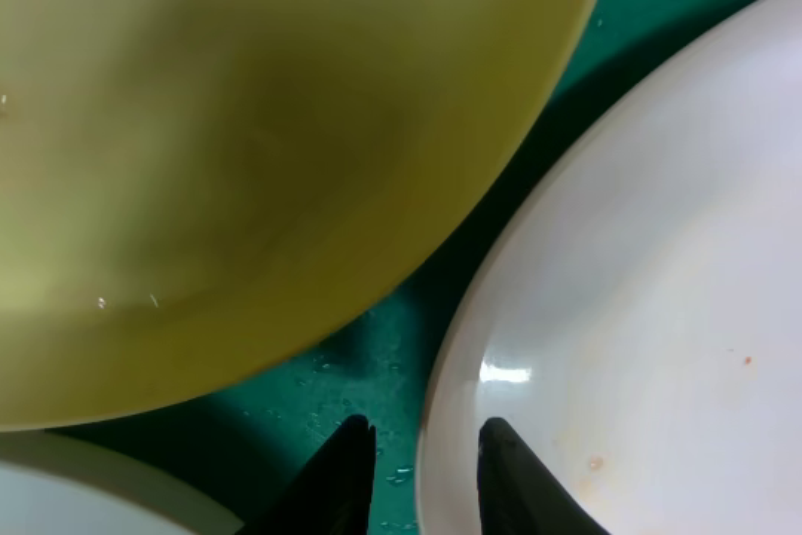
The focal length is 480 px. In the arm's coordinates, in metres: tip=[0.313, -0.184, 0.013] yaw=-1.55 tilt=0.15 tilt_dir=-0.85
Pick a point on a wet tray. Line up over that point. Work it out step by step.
Wet tray: at (321, 401)
Where the gripper would land: (417, 404)
Error right in the image ≈ -0.021 m
Error up in the image ≈ -0.004 m
Image right, in the arm's axes = (cos(yaw), sin(yaw)) = (cos(-1.55), sin(-1.55)) = (0.021, -1.000)
Image up, in the arm's axes = (-sin(yaw), cos(yaw)) = (1.000, 0.021)
Move = error right × image right + error up × image up = -0.021 × (0.021, -1.000) + (-0.004) × (1.000, 0.021) = (-0.004, 0.021) m
Goal = tip + move = (0.313, -0.184) + (-0.004, 0.021) = (0.309, -0.163) m
Length of the move = √((-0.004)² + 0.021²) = 0.021 m
Lined up already (within 0.02 m)? 0.021 ≥ 0.02, so no
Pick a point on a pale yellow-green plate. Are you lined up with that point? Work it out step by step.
Pale yellow-green plate: at (217, 193)
Where the gripper would land: (417, 404)
Error right in the image ≈ -0.037 m
Error up in the image ≈ 0.046 m
Image right, in the arm's axes = (cos(yaw), sin(yaw)) = (cos(-1.55), sin(-1.55)) = (0.021, -1.000)
Image up, in the arm's axes = (-sin(yaw), cos(yaw)) = (1.000, 0.021)
Move = error right × image right + error up × image up = -0.037 × (0.021, -1.000) + 0.046 × (1.000, 0.021) = (0.045, 0.038) m
Goal = tip + move = (0.313, -0.184) + (0.045, 0.038) = (0.358, -0.146) m
Length of the move = √(0.045² + 0.038²) = 0.059 m
Lined up (within 0.02 m)? 0.059 ≥ 0.02, so no
